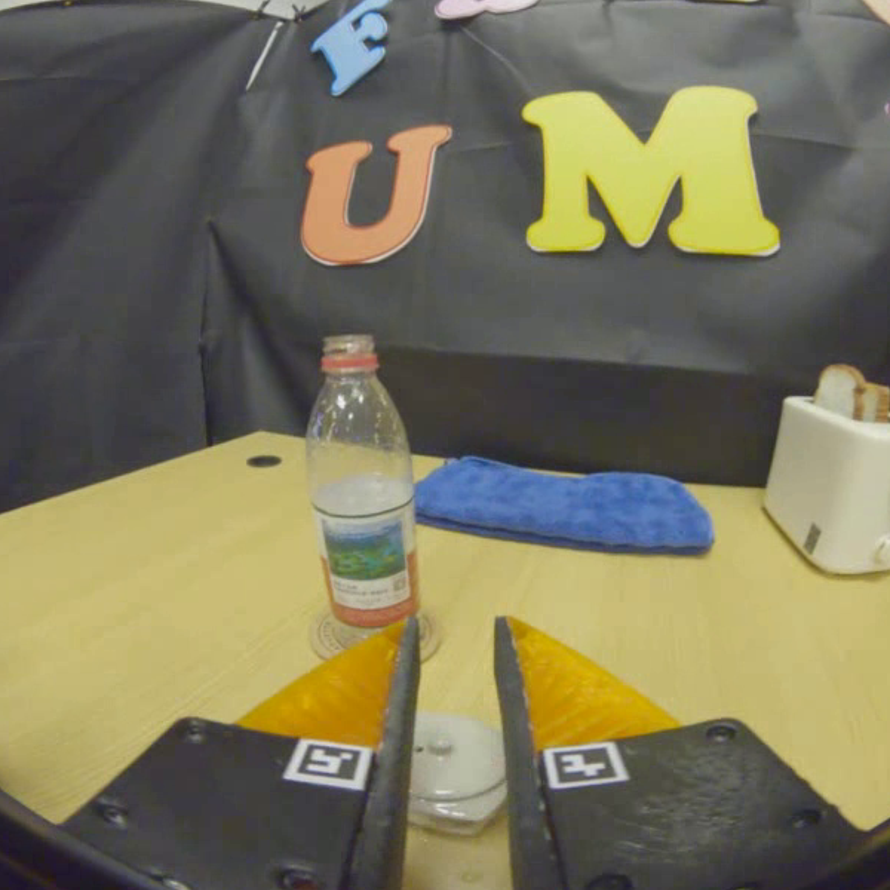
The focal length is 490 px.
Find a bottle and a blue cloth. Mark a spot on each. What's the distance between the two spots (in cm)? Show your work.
Bottle: pixel (358, 435), depth ≈ 24.9 cm
Blue cloth: pixel (620, 513), depth ≈ 50.0 cm
Difference across the image ≈ 24.6 cm
Depth difference = 50.0 − 24.9 = 25.1 cm
Total distance = √(difference across the image² + depth difference²) = √(24.6² + 25.1²) = 35.1 cm
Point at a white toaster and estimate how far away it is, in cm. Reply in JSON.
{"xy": [852, 469], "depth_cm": 32.8}
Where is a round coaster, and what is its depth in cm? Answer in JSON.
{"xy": [331, 635], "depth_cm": 31.7}
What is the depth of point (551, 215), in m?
0.649
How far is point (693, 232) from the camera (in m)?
0.544
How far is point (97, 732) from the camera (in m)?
0.179
